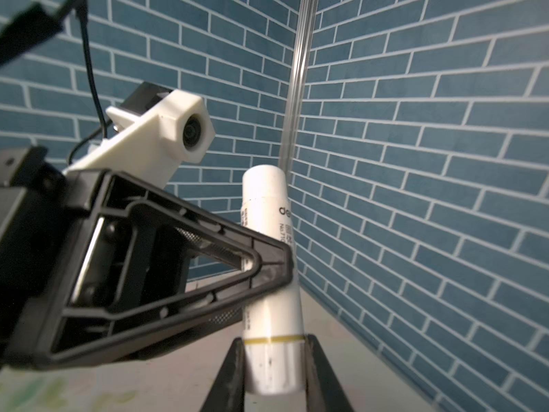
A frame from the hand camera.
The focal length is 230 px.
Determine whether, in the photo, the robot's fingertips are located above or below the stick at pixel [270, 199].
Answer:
In the photo, the robot's fingertips are below the stick at pixel [270, 199].
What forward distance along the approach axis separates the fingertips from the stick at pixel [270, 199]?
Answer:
39 mm from the fingertips.
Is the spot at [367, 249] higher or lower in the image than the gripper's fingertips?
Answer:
The spot at [367, 249] is higher in the image.
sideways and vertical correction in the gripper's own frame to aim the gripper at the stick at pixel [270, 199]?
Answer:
Shift 1 mm right and 45 mm up.
